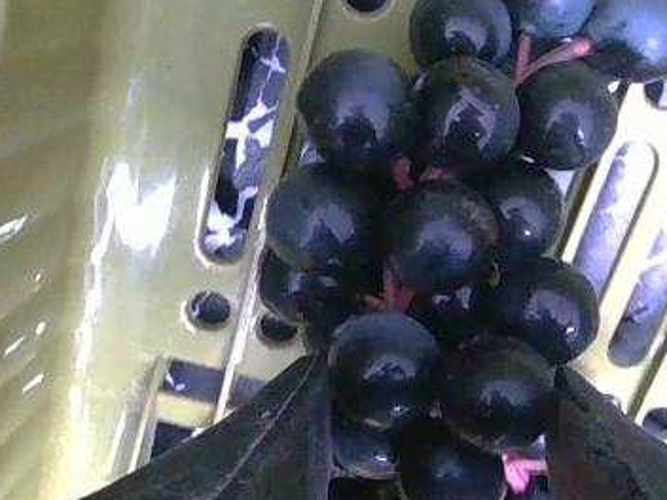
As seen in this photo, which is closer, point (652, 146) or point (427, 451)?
point (427, 451)

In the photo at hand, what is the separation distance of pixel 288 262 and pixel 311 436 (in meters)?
0.033

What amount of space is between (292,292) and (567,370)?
0.053m

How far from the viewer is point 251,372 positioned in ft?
0.634

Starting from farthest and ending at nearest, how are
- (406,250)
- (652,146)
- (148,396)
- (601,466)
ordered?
(148,396), (652,146), (406,250), (601,466)

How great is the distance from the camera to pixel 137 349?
195mm

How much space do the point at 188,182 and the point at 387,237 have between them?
57 mm

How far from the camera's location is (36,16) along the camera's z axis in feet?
0.454

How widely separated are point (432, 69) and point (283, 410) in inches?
2.46

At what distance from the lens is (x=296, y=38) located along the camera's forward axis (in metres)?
0.165

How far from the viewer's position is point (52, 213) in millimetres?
166

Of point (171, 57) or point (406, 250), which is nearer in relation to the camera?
point (406, 250)

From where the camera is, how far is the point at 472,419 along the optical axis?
5.13 inches

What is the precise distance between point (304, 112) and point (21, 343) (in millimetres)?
77

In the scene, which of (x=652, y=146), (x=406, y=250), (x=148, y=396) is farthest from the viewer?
(x=148, y=396)

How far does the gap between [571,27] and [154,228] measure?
3.78 inches

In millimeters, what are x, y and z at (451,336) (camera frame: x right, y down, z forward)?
(22, 15, 145)

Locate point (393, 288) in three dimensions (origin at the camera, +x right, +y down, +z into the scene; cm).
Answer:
(1.1, 0.7, 14.6)

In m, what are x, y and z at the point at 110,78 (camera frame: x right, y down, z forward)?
(-0.043, -0.033, 0.168)

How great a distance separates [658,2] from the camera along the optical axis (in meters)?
0.141

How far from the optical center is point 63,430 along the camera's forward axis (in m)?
0.204

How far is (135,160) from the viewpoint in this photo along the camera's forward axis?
0.177m

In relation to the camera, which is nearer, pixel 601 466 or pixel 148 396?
pixel 601 466
